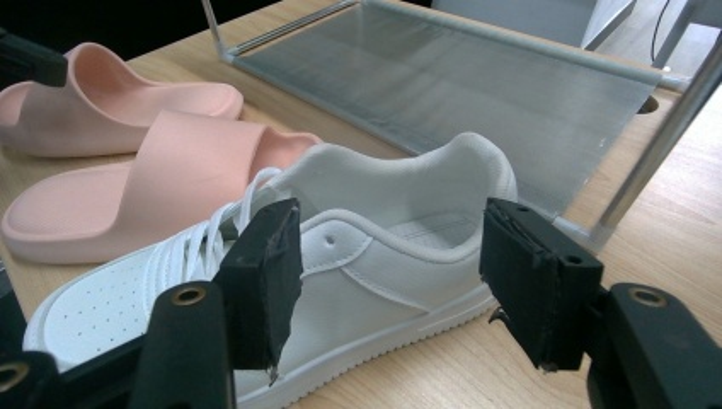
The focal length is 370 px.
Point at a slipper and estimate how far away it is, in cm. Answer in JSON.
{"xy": [89, 118], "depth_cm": 34.0}
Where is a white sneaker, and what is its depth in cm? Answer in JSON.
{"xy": [392, 212], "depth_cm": 24.1}
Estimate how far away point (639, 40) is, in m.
1.75
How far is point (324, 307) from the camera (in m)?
0.17
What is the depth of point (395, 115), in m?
0.38
